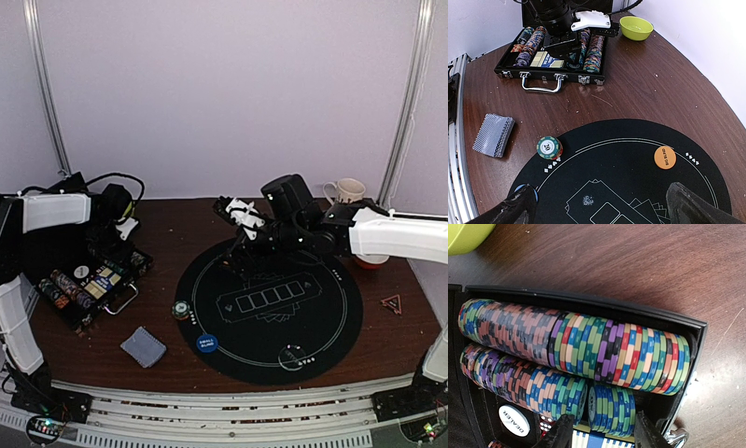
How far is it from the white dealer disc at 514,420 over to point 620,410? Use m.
0.14 meters
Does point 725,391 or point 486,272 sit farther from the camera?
point 486,272
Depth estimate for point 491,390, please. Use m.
0.11 meters
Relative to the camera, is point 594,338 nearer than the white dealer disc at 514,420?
yes
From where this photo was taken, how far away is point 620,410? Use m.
0.09 meters
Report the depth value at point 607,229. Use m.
0.11 meters
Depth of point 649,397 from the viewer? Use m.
0.12 meters
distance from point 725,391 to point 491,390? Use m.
0.21 meters
